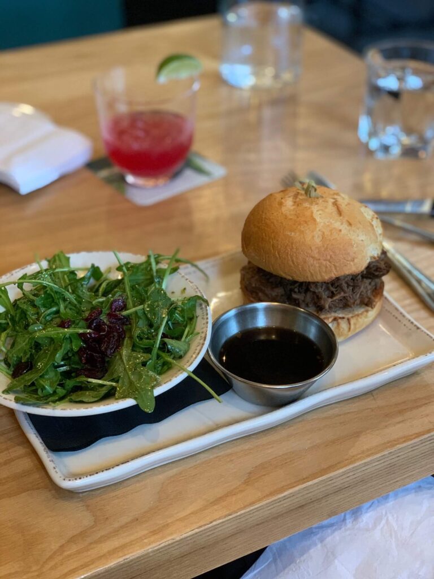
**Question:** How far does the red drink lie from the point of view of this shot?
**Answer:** 33.1 in, roughly.

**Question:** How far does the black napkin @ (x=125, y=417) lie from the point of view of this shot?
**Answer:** 24.3 in, roughly.

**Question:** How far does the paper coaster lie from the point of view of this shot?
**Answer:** 33.9 in, roughly.

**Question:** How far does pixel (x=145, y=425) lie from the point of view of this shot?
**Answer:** 24.3 in, roughly.

